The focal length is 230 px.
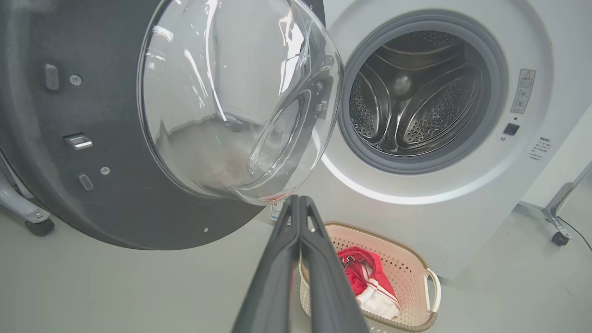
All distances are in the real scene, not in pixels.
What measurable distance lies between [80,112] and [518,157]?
2.266 ft

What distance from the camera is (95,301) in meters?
0.406

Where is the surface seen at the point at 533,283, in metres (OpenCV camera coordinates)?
(0.937, 0.424, 0.837)

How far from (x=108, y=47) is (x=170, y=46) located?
4.5cm

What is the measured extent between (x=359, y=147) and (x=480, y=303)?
0.650 meters

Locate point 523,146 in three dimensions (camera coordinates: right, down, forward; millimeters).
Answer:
(466, -62, 444)

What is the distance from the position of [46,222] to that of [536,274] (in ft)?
5.392

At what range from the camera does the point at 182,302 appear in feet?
1.503

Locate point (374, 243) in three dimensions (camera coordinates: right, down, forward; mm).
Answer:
(213, 181, 611)

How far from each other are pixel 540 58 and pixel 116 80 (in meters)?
0.639

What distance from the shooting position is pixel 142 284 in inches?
18.03

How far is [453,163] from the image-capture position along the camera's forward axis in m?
0.524

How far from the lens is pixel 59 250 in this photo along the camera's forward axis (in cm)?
44.8

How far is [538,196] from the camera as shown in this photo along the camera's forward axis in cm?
101.7

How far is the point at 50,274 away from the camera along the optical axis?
41.2 centimetres

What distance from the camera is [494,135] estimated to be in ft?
1.525

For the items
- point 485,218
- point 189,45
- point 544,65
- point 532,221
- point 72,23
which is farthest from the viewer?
point 532,221

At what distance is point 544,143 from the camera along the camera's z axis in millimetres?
425

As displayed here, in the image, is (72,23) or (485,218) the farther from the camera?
(485,218)

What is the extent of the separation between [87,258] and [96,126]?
452 millimetres

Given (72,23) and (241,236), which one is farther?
(241,236)

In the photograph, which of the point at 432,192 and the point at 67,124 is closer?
the point at 67,124

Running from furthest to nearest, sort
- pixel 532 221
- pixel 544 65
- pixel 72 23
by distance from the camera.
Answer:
pixel 532 221 → pixel 544 65 → pixel 72 23
